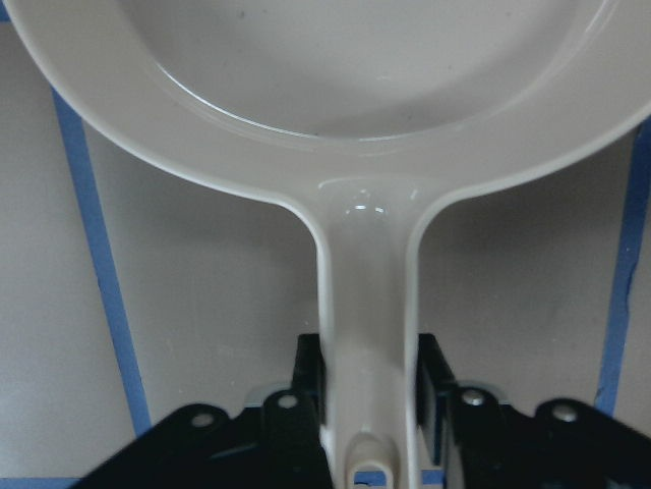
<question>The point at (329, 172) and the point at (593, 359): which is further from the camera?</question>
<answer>point at (593, 359)</answer>
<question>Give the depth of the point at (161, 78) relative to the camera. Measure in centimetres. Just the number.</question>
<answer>18.7</answer>
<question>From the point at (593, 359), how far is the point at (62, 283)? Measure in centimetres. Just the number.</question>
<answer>25.4</answer>
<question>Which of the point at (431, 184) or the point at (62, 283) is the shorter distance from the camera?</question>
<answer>point at (431, 184)</answer>
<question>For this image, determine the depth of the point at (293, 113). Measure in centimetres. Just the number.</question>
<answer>19.7</answer>
